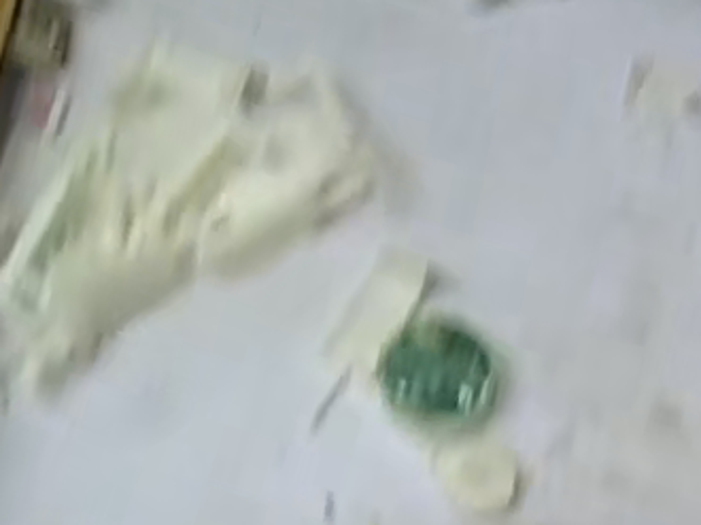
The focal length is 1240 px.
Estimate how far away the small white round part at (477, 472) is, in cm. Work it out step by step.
Edge pixels: (435, 472), (521, 472)
Actual span ≈ 2.5 cm
Span in pixels = 521 - 435 = 86 px
Distance from the camera = focal length · actual span / span in pixels = 1240 · 2.5 / 86 = 36.0 cm
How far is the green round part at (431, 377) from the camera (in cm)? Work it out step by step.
Edge pixels: (376, 371), (499, 371)
Actual span ≈ 3.6 cm
Span in pixels = 499 - 376 = 123 px
Distance from the camera = focal length · actual span / span in pixels = 1240 · 3.6 / 123 = 36.3 cm
